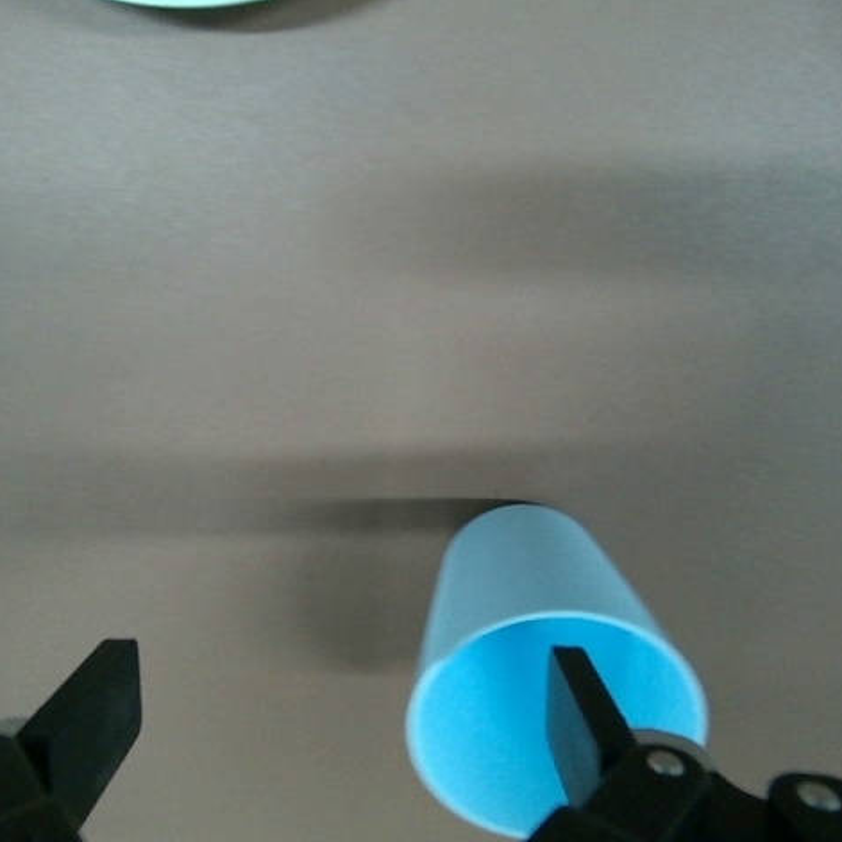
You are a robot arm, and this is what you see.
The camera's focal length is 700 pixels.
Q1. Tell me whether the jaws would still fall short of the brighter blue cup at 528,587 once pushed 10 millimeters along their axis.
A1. yes

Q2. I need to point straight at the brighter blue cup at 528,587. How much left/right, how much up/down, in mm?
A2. Go 48 millimeters right and 15 millimeters up.

